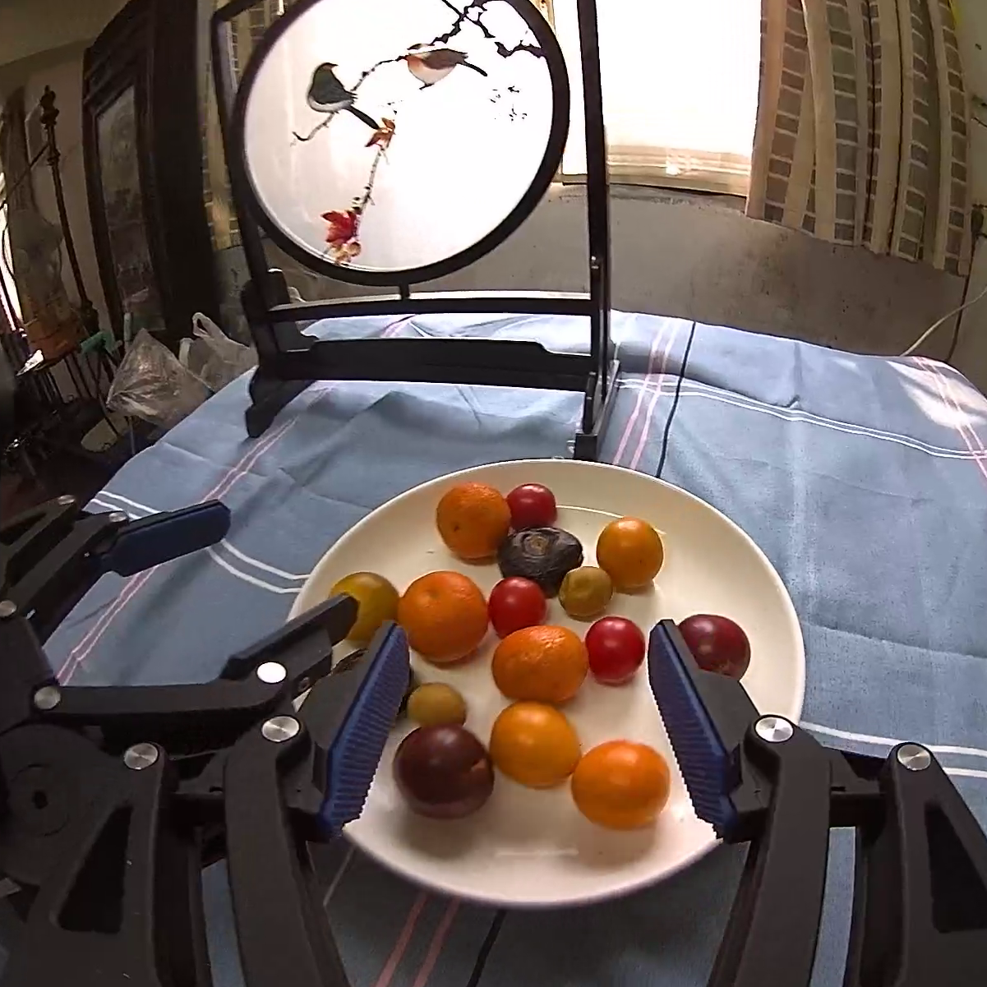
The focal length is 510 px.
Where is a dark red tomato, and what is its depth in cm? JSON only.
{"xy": [615, 641], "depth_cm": 22.5}
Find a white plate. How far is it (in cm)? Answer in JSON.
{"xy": [524, 849], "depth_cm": 17.3}
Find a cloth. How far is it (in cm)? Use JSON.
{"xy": [907, 526], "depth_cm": 29.8}
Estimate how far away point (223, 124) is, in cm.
30.8
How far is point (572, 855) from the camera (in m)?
0.167
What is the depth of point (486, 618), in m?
0.239
